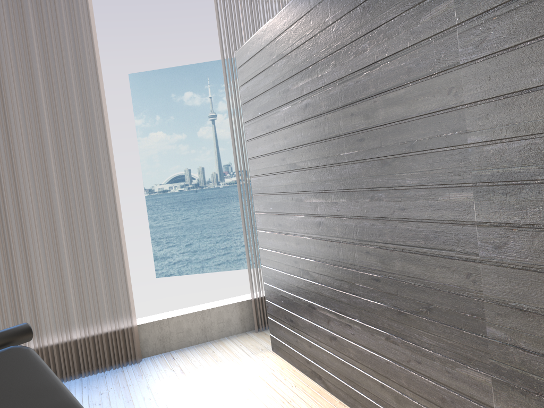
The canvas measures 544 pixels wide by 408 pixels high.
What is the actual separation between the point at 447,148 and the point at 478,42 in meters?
0.35

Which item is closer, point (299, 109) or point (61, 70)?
point (299, 109)

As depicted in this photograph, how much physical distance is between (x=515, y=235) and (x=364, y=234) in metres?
0.78

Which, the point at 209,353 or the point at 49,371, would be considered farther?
the point at 209,353

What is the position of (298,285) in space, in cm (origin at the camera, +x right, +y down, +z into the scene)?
(16, 49, 283)

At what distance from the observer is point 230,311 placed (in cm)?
384

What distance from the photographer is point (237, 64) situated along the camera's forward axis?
10.7 feet

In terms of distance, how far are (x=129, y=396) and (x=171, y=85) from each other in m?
32.2

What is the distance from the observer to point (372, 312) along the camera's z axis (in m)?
2.14

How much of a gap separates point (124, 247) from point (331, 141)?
6.28 feet

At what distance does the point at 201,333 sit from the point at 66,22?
251 centimetres

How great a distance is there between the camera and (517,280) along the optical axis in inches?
55.4

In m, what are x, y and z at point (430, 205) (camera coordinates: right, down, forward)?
(0.57, 0.00, 1.71)

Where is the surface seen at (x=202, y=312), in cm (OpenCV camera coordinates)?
(-55, 86, 375)

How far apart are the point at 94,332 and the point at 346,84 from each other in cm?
250

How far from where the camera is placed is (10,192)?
315 cm

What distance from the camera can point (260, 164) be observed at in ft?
10.3

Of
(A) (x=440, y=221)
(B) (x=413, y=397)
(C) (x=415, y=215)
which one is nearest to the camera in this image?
(A) (x=440, y=221)

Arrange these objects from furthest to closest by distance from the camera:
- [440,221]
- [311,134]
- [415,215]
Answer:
[311,134] → [415,215] → [440,221]

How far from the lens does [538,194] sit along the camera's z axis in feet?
4.29

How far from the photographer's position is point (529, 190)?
1333 mm

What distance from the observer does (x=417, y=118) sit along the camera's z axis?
1715 mm

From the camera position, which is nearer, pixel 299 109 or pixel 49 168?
pixel 299 109
